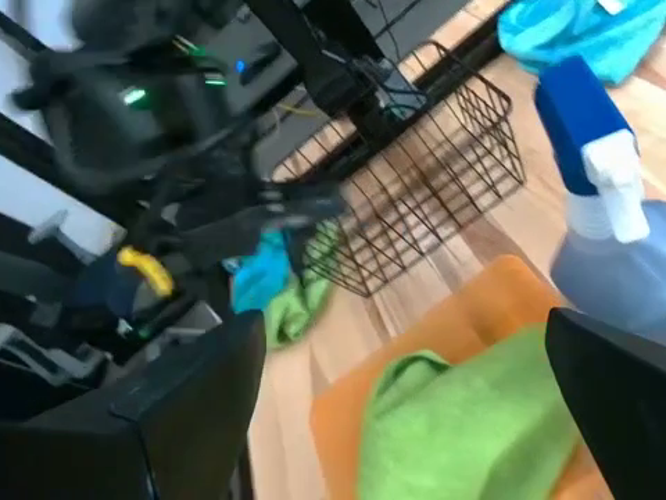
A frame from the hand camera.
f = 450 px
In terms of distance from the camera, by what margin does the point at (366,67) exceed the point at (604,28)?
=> Approximately 141mm
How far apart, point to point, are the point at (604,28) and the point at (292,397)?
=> Approximately 592mm
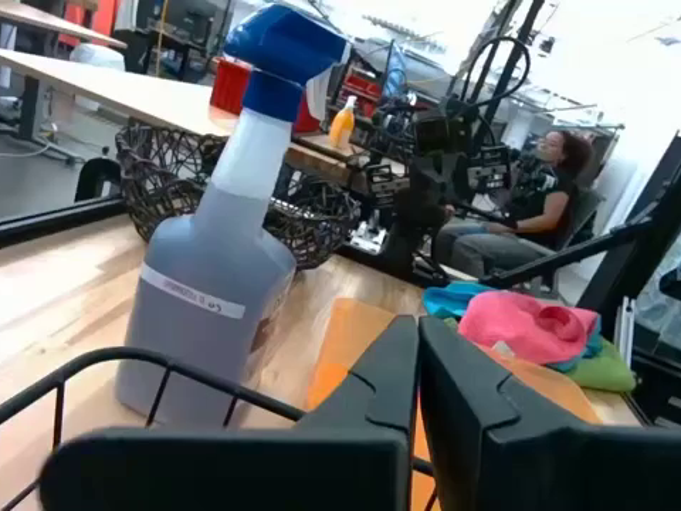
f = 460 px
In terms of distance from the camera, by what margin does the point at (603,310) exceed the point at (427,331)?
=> Approximately 632mm
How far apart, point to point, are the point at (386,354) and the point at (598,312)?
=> Approximately 776mm
